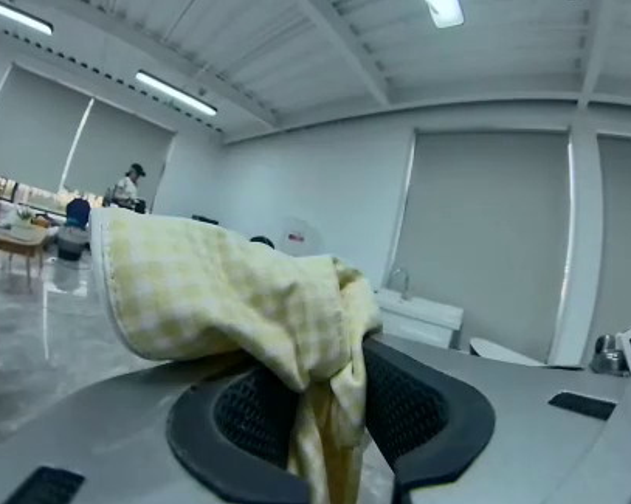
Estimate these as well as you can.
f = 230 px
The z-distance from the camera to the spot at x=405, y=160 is 2.17 metres.
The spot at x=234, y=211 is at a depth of 3.85 metres.
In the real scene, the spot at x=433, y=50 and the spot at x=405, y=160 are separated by 1.07 metres, point to point.
